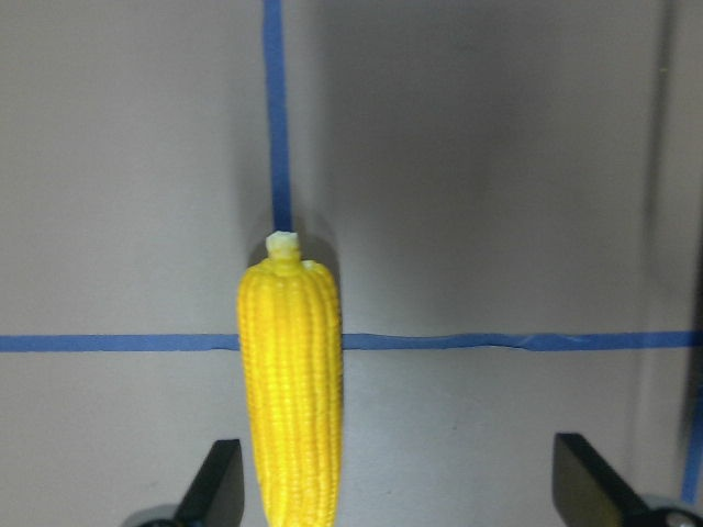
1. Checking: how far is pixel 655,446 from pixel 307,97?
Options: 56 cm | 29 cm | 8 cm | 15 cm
29 cm
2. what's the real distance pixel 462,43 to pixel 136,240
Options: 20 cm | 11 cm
20 cm
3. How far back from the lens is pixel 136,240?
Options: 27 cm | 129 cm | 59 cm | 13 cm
27 cm
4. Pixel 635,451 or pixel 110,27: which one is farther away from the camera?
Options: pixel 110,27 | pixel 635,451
pixel 635,451
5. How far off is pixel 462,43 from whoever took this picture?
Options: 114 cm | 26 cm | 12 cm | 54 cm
26 cm
